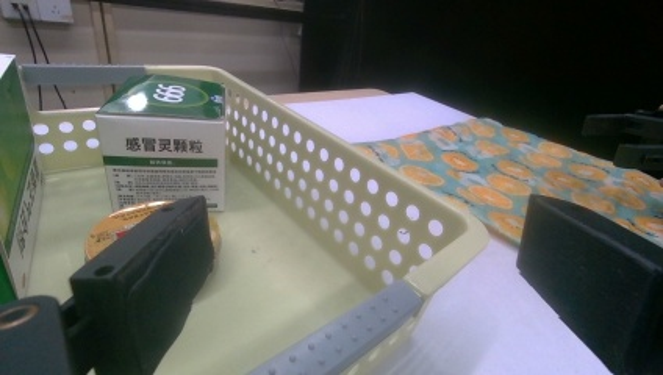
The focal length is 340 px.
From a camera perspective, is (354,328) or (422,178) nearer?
(354,328)

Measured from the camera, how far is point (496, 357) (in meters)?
0.198

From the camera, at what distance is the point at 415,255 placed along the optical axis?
0.610 ft

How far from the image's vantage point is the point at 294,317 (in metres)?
0.194

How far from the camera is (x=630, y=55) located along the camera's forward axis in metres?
0.666

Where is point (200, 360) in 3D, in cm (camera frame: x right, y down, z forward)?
(-6.4, 8.5, 16.5)

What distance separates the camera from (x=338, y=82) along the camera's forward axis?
1.719 metres

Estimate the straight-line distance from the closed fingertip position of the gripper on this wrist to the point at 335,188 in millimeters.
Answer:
114

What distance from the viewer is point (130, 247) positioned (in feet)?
0.213

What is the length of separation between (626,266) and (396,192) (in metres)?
0.128

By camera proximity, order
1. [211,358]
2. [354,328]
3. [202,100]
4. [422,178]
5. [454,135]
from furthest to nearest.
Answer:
[454,135], [422,178], [202,100], [211,358], [354,328]

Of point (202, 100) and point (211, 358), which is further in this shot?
point (202, 100)

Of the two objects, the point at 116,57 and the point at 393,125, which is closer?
the point at 393,125

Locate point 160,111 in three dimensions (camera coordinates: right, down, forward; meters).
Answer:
(-0.112, -0.050, 0.221)

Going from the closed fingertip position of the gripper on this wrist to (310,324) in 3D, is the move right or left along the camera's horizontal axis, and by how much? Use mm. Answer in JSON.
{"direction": "left", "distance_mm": 22}

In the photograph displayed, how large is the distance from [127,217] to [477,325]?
0.747 ft

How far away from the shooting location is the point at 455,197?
1.144 ft

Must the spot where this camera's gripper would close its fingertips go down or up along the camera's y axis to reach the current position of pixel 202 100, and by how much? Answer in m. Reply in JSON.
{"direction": "up", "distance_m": 0.072}

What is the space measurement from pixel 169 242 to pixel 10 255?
143 mm

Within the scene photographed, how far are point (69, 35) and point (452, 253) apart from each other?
5.099ft

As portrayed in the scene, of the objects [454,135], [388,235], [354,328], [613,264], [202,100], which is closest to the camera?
[613,264]

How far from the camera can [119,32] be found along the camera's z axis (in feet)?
4.242

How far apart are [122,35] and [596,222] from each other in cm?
161.9

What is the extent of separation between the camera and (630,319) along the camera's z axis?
6.2 centimetres

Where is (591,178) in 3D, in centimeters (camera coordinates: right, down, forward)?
(35.7, -1.2, 46.2)

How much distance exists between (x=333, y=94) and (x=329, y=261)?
1.641ft

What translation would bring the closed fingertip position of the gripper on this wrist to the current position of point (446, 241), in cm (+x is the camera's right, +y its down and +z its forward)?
(4.8, 1.9, 5.7)
